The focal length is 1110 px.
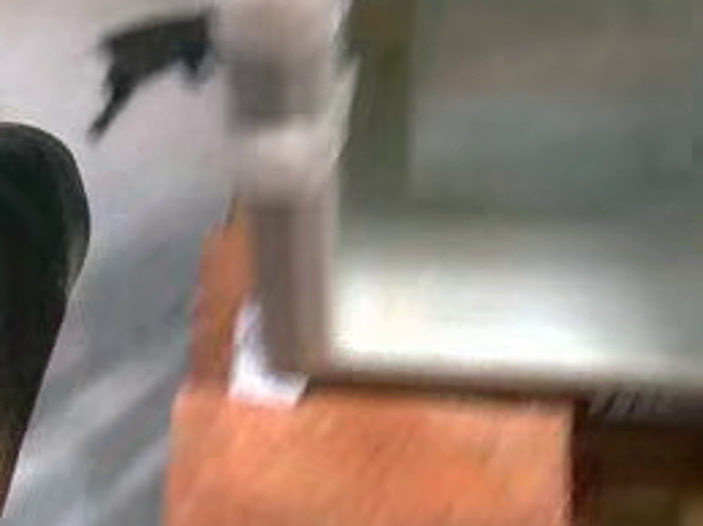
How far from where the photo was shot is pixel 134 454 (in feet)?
2.545

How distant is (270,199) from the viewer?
386mm

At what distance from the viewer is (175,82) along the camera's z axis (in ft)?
2.913

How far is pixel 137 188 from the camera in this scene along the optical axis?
849 millimetres

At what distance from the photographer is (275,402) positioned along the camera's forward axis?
1.946 ft

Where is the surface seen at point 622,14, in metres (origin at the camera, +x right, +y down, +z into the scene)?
(0.106, -0.097, 0.424)

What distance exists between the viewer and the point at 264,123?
1.124 ft

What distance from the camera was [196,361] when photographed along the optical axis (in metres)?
0.601

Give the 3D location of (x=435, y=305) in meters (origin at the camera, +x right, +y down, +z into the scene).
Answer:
(0.041, 0.020, 0.559)

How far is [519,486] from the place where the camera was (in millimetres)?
577

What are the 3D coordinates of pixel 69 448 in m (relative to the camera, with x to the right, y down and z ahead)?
(-0.194, 0.125, 0.776)

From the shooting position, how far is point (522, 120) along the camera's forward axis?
499mm

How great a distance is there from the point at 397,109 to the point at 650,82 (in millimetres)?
111
